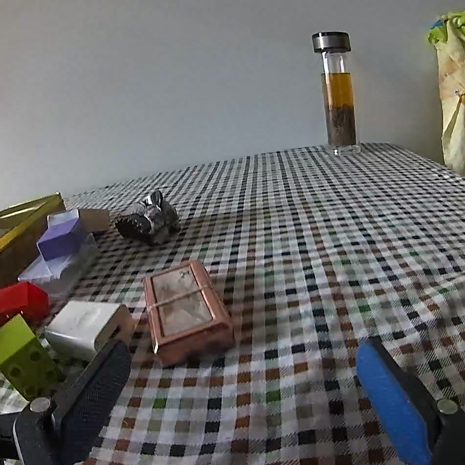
Question: What's the actual width across the copper case?
Answer: 4.0 cm

Question: how far away is the copper case from the camera in this shot
Answer: 15.5 cm

